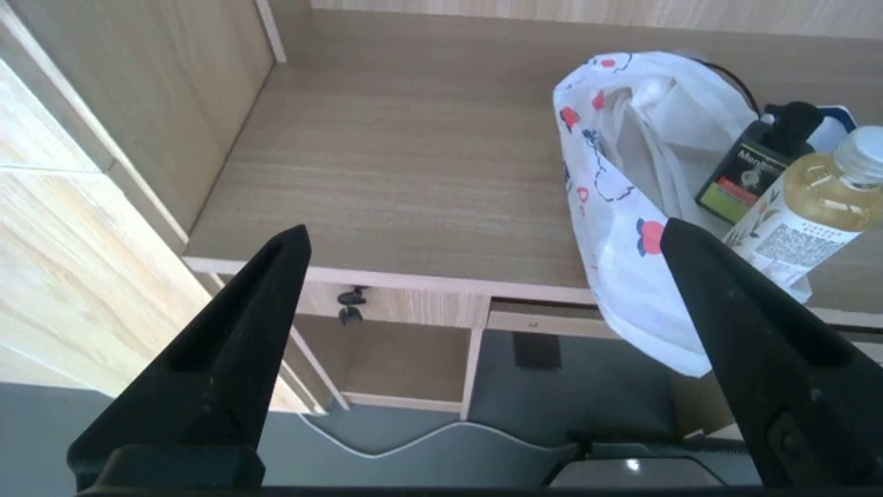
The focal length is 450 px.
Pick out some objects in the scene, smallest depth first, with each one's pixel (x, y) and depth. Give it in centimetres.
1. clear bottle: [821, 202], 32.6 cm
2. black bottle: [765, 149], 41.1 cm
3. white fabric bag: [640, 133], 54.0 cm

